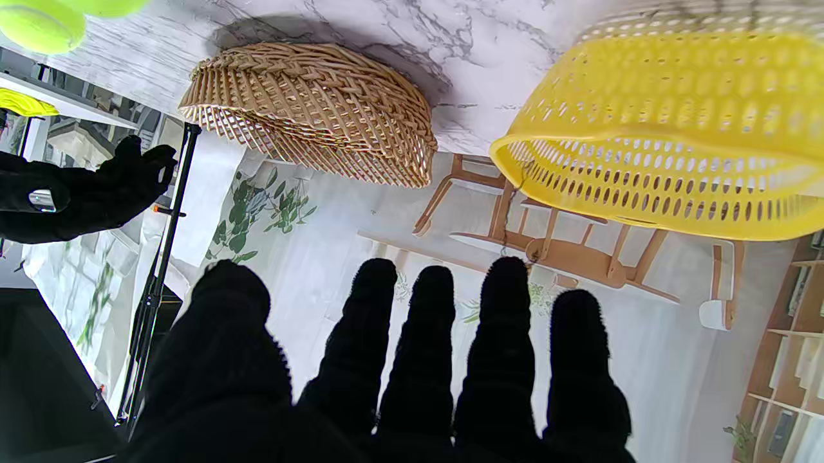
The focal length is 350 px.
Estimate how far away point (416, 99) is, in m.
0.309
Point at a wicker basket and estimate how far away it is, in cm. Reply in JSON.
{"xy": [309, 108], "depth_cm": 26.4}
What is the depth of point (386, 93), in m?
0.281
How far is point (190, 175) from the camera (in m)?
1.334
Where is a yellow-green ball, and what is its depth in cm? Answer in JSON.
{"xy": [38, 23], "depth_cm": 29.2}
